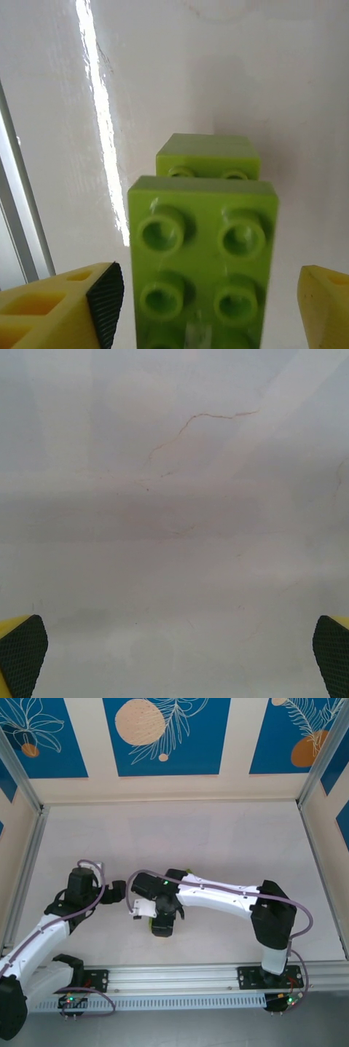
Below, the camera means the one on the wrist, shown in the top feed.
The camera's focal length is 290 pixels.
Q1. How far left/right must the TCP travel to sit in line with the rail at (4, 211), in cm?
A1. 13.1 cm left

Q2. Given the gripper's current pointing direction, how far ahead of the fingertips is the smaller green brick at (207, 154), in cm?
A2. about 1.2 cm

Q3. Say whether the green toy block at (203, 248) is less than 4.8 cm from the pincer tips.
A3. yes

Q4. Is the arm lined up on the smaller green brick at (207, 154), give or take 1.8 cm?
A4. no

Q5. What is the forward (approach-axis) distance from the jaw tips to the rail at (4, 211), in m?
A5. about 0.080 m

